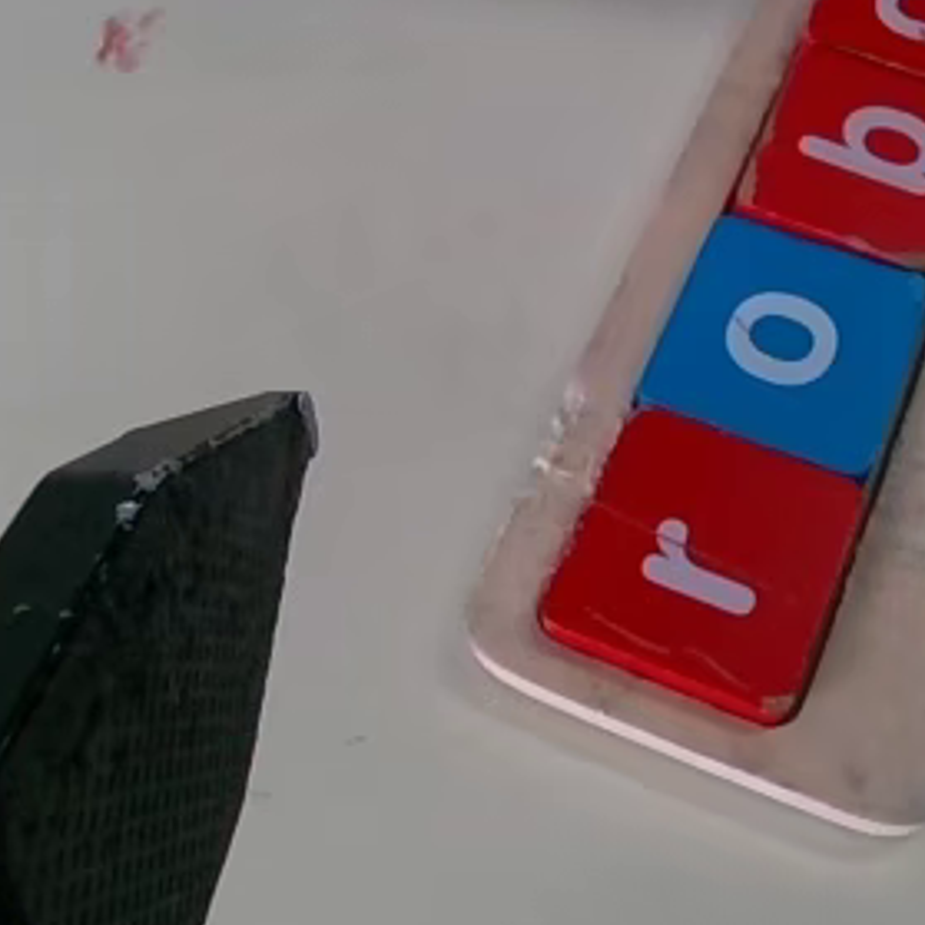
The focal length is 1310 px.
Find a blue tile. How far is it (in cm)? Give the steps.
Pixel: (794, 336)
Opposite edges: (677, 302), (905, 383)
Apparent span = sqrt((905 - 677)**2 + (383 - 302)**2) = 242 px
True span ~ 3.1 cm
Depth = focal length * true span / apparent span = 1310 * 3.1 / 242 = 16.8 cm
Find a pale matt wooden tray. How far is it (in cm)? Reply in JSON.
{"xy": [866, 754], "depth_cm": 14.9}
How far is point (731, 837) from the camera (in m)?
0.150
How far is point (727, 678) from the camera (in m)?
0.148
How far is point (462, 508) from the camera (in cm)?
16.9
